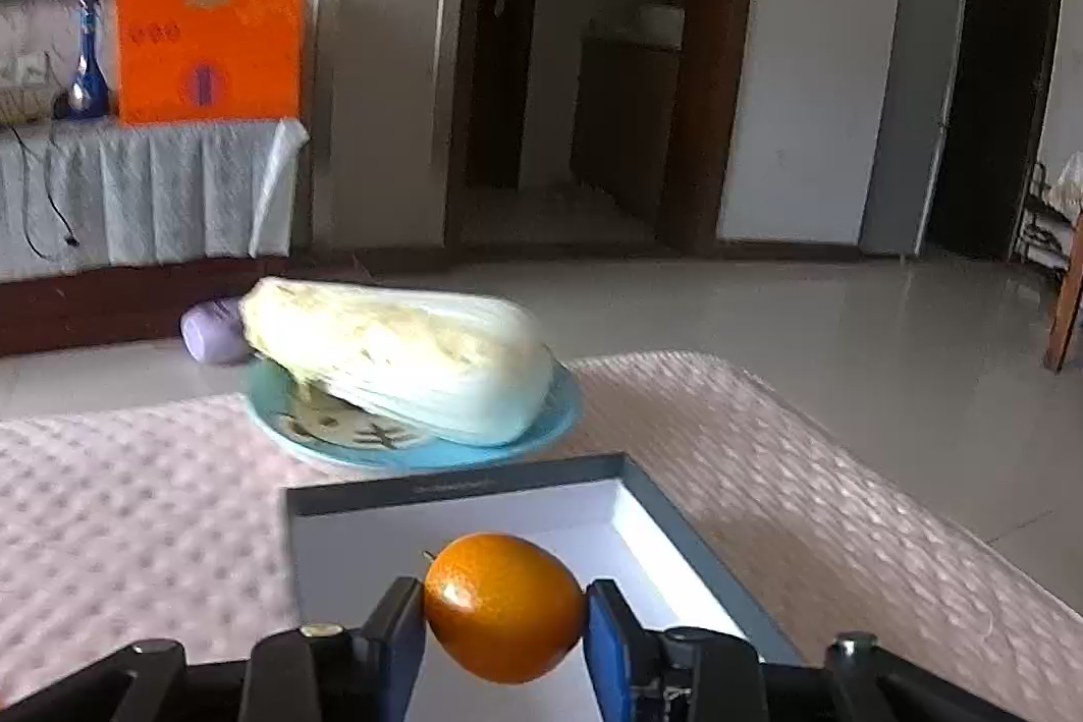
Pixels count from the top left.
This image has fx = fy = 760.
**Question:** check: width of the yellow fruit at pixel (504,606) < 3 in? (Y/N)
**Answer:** Y.

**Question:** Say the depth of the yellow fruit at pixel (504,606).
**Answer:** Around 0.137 m.

